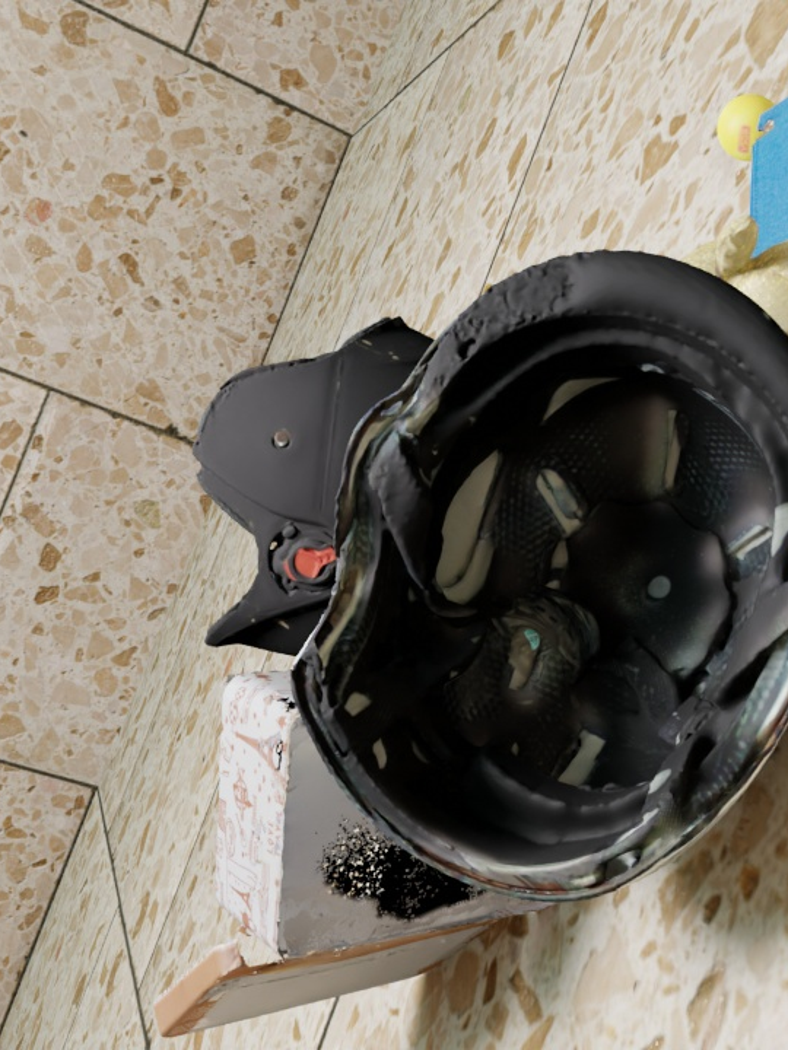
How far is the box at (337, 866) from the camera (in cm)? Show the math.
Edges: (156, 1022), (539, 904)
True span: about 21.9 cm
Span in pixels = sqrt((539 - 156)^2 + (1022 - 904)^2) = 401 px
Focal length: about 1340 px
Depth = focal length * true span / span in pixels = 1340 * 21.9 / 401 = 73.2 cm
